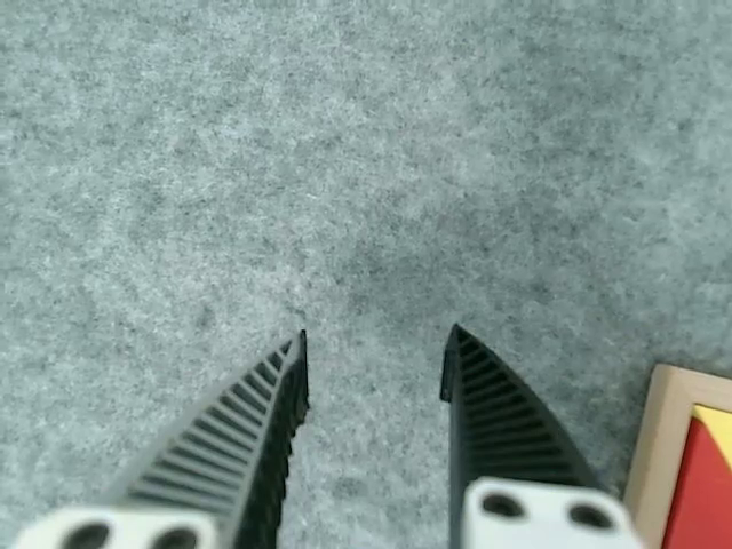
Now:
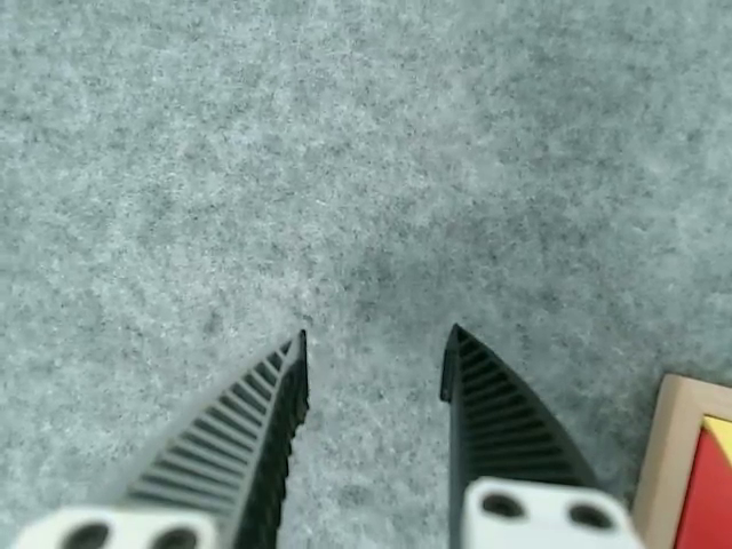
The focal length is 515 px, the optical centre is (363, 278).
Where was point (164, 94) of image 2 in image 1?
[153, 88]
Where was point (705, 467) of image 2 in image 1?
[695, 456]
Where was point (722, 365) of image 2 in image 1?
[713, 354]
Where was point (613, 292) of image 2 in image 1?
[604, 283]
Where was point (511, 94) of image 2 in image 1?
[502, 85]
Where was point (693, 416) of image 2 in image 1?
[684, 406]
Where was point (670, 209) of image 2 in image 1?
[661, 199]
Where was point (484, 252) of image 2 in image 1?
[475, 244]
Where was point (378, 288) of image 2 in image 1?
[369, 281]
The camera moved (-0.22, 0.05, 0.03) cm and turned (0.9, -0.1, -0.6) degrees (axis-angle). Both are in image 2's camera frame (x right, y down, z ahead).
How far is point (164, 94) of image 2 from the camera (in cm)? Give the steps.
Same point in image 1: (153, 88)
Lens distortion: small
Without the rotation = (153, 88) rotated by (-0.9, 0.1, 0.6) degrees = (157, 95)
Parallax in x = 157 − 164 = -7 px, too small to triangulate
Depth by eye ≈ 15.9 cm
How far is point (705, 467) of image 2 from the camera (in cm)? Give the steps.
Same point in image 1: (695, 456)
Lens distortion: small
Without the rotation = (695, 456) rotated by (-0.9, 0.1, 0.6) degrees = (696, 469)
Parallax in x = 696 − 705 = -9 px, too small to triangulate
Depth by eye ≈ 14.8 cm
